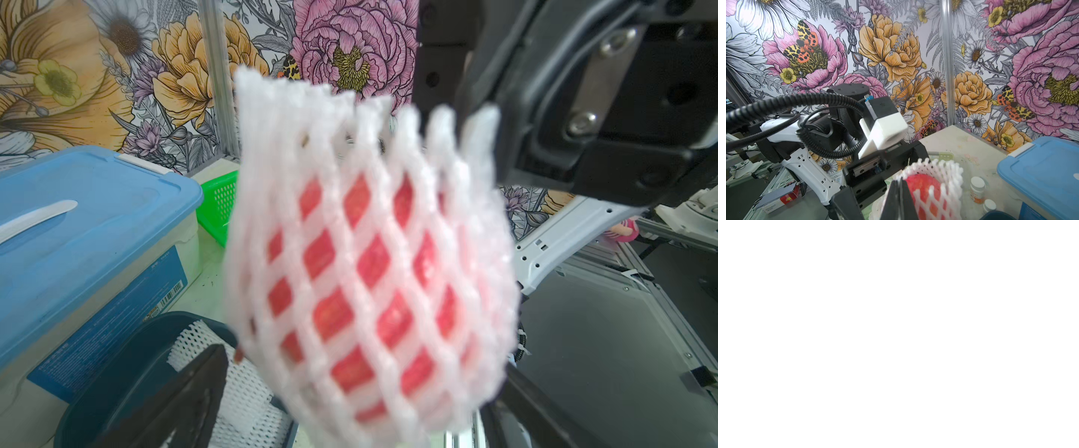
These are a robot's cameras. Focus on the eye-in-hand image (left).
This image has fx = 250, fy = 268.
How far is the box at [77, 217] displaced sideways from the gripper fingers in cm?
Left 33.9 cm.
